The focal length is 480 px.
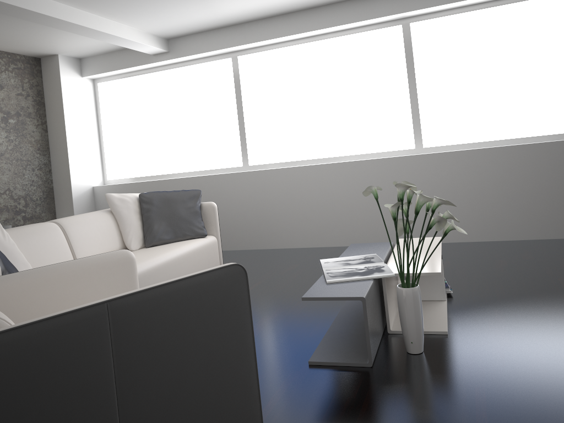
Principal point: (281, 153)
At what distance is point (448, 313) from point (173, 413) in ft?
6.22

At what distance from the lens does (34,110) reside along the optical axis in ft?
18.9

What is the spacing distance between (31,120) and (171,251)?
10.7 ft

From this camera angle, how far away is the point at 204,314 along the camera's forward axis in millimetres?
1406

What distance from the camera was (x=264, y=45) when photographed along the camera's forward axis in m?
5.48

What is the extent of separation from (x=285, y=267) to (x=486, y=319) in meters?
2.03

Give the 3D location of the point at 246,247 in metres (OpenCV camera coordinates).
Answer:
(-0.40, 1.05, 5.41)

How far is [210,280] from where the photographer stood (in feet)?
4.71

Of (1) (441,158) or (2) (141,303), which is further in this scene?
(1) (441,158)

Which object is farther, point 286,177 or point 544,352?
point 286,177

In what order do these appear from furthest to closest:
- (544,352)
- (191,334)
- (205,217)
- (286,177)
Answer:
(286,177) → (205,217) → (544,352) → (191,334)

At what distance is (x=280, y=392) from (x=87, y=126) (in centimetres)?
501

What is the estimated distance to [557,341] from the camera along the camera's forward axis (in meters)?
2.23

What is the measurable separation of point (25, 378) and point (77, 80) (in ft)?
18.3

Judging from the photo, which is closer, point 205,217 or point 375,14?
point 205,217

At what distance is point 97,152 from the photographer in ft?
20.6

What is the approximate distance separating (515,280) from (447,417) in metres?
1.80

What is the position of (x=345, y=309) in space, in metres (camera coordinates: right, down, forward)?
(0.38, 0.95, 2.94)

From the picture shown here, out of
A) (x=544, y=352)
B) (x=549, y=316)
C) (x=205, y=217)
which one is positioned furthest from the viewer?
(x=205, y=217)

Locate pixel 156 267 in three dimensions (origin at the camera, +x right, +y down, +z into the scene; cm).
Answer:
(-84, 77, 326)

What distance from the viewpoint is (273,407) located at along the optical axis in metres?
1.90

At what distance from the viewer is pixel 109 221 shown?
3.82 metres

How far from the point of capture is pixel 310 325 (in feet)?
9.11
